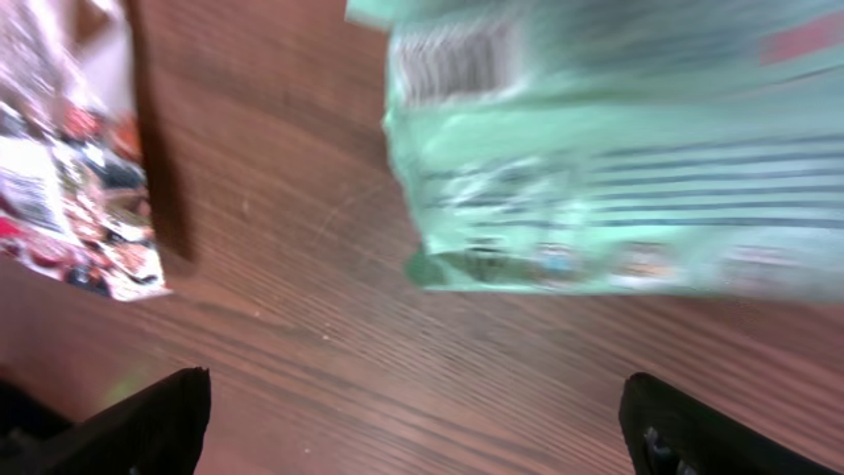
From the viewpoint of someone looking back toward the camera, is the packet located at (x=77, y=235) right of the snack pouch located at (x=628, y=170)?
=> yes
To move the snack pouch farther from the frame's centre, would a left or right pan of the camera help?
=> left
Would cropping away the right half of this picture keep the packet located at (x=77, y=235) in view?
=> yes
